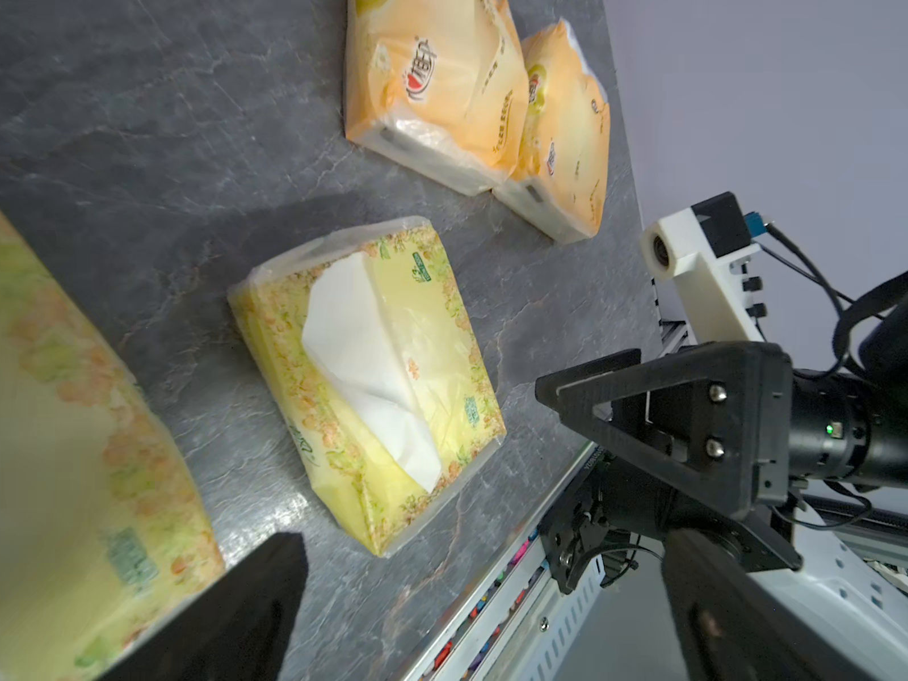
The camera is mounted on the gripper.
- lateral and vertical end effector move to the lemon-yellow pack at (x=554, y=190): Right: 2.2 in / up: 2.0 in
- the lemon-yellow pack at (x=554, y=190) forward separation from fingertips along the gripper's pointing direction: 8.9 in
